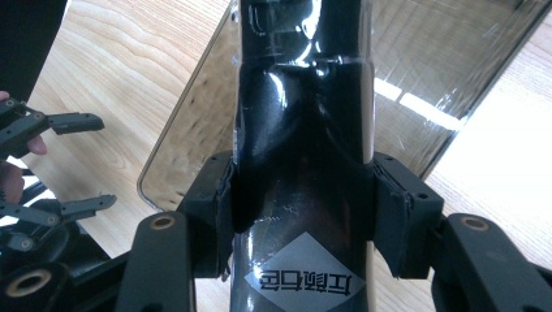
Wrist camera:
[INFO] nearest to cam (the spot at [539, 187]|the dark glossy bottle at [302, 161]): The dark glossy bottle at [302, 161].
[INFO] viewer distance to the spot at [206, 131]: 0.247 metres.
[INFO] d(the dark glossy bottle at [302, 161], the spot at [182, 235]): 0.035 metres.
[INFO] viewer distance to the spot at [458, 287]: 0.062 metres.
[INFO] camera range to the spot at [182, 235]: 0.061 metres.
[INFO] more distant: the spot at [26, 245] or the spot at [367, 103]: The spot at [26, 245].
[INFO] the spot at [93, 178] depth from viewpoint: 0.326 metres.
